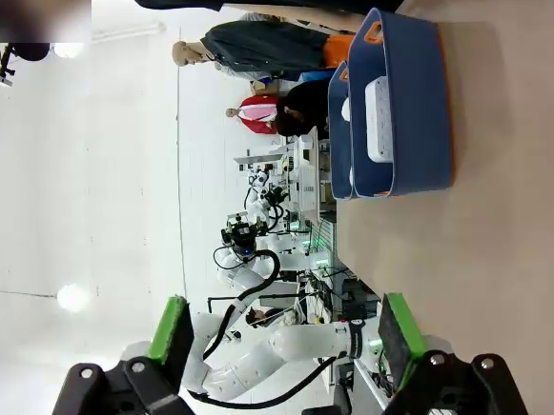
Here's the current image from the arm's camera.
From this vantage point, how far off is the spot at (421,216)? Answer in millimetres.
539 millimetres.
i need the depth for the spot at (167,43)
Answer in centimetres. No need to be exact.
437 centimetres.
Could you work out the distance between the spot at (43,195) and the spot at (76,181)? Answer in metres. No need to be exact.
0.55 metres.
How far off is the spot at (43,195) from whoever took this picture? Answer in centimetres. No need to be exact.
407 centimetres.
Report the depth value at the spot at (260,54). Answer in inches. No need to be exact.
74 inches.
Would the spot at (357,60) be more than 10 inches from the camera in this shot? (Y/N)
Y.
